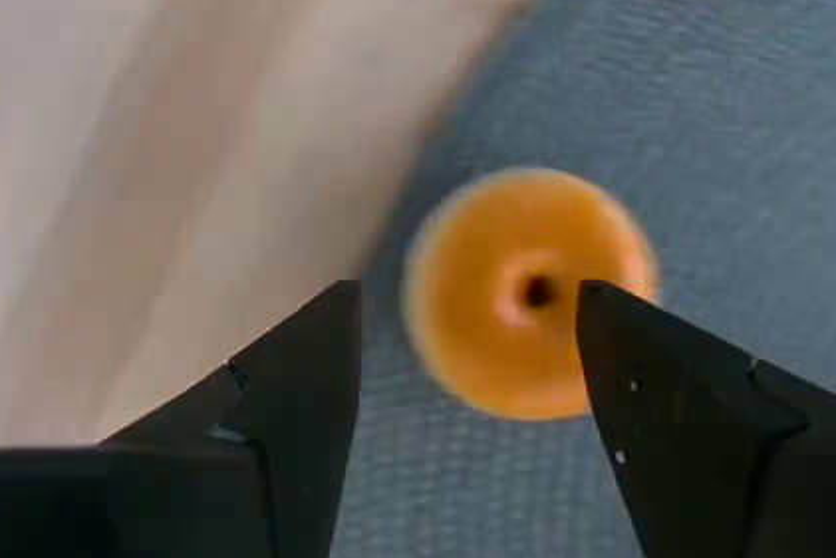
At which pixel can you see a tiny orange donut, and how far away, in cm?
(529, 292), 12.7 cm
